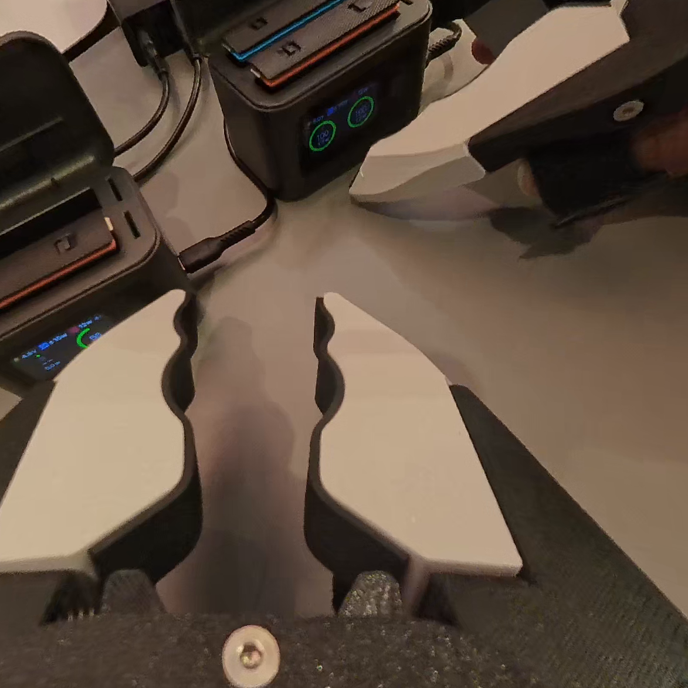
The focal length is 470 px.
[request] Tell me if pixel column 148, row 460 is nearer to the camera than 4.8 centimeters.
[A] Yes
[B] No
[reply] [B]
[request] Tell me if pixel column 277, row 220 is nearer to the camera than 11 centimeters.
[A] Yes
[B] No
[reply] [B]
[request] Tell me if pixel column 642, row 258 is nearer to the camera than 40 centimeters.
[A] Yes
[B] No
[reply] [A]
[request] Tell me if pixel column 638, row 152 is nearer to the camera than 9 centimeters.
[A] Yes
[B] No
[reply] [B]
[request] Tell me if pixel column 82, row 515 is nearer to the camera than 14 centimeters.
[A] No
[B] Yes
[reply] [B]
